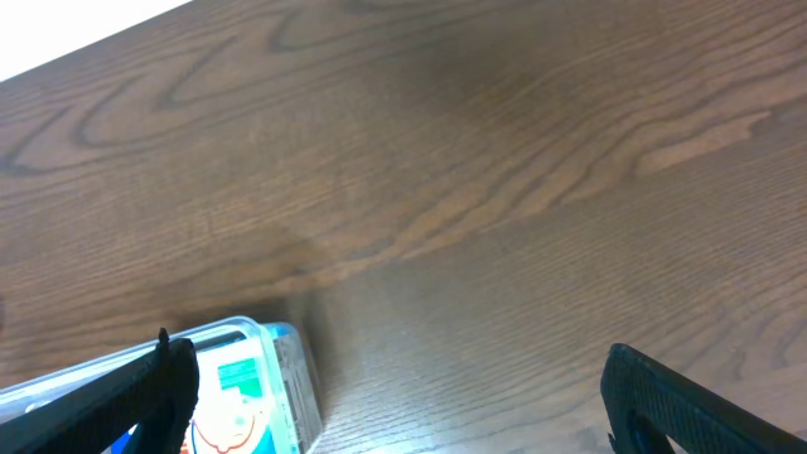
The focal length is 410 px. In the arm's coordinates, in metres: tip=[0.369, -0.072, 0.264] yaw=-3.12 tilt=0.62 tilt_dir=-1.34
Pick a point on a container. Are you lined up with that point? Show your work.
Container: at (256, 414)
Spot straight below the gripper: (447, 319)
Gap right in the picture ~ -0.151 m
Gap up in the picture ~ -0.075 m
Picture right, in the arm's axes = (cos(yaw), sin(yaw)) = (cos(-3.12), sin(-3.12)) = (-1.000, -0.022)
Picture up, in the arm's axes = (-sin(yaw), cos(yaw)) = (0.022, -1.000)
Move = gap right * picture right + gap up * picture up = -0.151 * (-1.000, -0.022) + (-0.075) * (0.022, -1.000) = (0.149, 0.078) m
Target = tip + move = (0.369, -0.072) + (0.149, 0.078) = (0.518, 0.006) m
Length of the move = sqrt(0.149**2 + 0.078**2) = 0.168 m
Lined up (within 0.02 m)? 0.168 >= 0.02, so no
